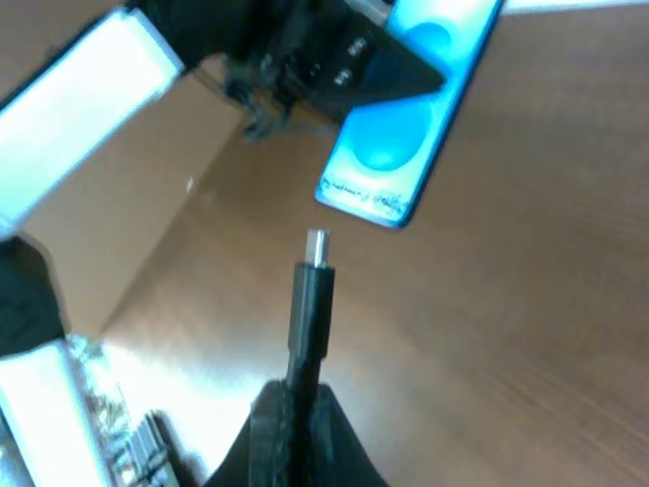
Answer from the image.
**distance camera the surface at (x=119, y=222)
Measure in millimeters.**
899

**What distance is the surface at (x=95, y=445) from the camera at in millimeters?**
374

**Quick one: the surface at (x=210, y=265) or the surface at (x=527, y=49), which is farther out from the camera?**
surface at (x=210, y=265)

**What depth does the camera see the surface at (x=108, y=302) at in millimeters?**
939

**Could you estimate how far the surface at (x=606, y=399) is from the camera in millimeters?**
330

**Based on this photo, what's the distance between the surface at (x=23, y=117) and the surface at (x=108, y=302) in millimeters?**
748

